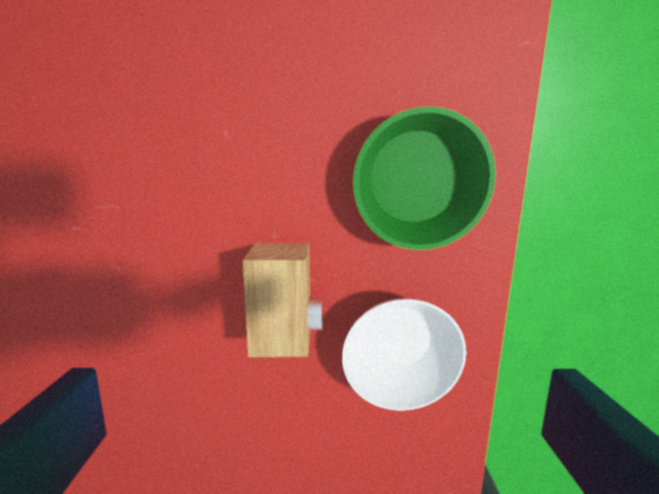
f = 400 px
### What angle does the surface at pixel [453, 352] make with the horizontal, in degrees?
64

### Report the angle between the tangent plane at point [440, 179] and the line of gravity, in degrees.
90

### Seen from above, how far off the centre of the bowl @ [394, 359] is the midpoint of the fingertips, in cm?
9

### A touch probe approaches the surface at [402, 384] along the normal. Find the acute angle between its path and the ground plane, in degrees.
34

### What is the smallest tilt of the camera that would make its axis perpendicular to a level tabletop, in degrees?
15

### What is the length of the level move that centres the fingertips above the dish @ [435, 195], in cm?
7

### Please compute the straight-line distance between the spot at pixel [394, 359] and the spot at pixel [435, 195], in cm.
12

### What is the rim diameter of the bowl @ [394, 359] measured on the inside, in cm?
8

